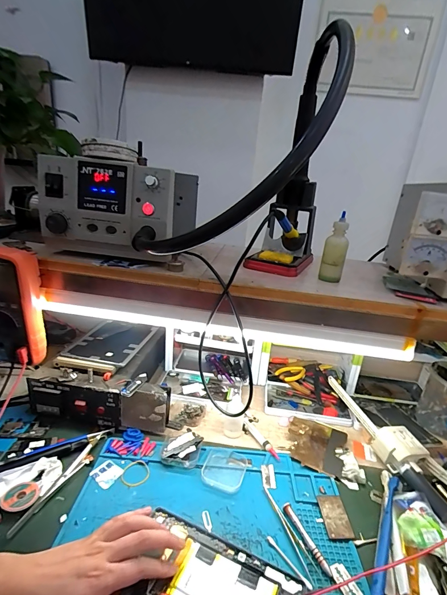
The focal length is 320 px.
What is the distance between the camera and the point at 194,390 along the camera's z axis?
69.2cm

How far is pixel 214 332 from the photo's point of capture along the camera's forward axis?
710 millimetres

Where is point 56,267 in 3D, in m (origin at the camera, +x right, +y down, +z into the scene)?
(-0.248, -0.044, 0.481)

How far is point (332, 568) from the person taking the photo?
371 millimetres

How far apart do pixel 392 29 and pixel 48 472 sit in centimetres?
161.4

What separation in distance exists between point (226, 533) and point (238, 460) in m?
0.119

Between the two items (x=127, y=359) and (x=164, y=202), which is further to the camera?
(x=127, y=359)

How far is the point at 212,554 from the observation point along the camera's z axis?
37.3 cm

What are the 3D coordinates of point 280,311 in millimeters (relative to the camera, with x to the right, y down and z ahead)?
(84, 22, 463)

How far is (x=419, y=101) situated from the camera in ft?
4.061

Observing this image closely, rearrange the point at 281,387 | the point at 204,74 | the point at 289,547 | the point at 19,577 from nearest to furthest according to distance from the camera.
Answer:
the point at 19,577 → the point at 289,547 → the point at 281,387 → the point at 204,74

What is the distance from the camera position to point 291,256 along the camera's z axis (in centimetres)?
55.2

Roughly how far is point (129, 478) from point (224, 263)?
0.376 metres

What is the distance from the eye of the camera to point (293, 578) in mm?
351

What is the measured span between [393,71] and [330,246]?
1.100m

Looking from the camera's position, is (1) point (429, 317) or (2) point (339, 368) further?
(2) point (339, 368)

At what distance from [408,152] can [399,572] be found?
1480 mm

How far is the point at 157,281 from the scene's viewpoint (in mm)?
467

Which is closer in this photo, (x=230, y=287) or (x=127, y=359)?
(x=230, y=287)

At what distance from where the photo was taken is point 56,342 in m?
0.765

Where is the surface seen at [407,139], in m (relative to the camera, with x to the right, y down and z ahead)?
(0.764, -0.652, 1.330)

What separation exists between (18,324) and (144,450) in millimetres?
275

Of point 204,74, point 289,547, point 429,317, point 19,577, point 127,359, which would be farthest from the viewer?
point 204,74
